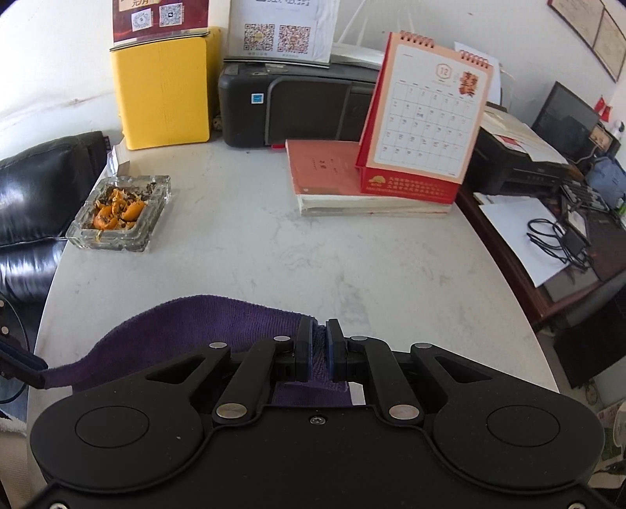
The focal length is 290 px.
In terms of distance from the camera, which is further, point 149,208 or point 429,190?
point 429,190

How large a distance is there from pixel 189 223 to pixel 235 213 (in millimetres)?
70

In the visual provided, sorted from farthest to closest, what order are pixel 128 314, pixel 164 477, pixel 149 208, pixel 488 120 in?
pixel 488 120
pixel 149 208
pixel 128 314
pixel 164 477

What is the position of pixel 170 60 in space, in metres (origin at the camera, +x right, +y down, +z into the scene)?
(-0.264, -0.352, 0.388)

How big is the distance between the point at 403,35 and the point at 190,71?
0.369m

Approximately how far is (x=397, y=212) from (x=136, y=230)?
1.269 ft

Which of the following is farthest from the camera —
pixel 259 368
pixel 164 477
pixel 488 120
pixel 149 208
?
pixel 488 120

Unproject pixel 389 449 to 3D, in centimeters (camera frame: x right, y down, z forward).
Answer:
(1.3, 3.6, 4.4)

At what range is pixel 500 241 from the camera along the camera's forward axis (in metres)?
0.493

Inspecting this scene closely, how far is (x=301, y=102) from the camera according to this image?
1.508 feet

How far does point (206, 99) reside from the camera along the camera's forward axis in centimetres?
46.8

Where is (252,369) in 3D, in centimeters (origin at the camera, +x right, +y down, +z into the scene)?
(-1.8, 3.1, 7.4)

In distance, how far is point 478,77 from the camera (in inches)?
12.25

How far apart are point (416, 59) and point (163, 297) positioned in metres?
0.436

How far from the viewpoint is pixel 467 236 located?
1.495 feet

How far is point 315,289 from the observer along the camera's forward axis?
0.350m

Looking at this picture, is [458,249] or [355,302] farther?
[458,249]

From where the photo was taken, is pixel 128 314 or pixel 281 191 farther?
pixel 281 191

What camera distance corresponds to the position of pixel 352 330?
32.0cm

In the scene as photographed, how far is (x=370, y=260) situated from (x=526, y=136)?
61.1cm

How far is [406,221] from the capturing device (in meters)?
0.455

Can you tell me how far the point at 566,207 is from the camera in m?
0.665

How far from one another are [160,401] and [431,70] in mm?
426
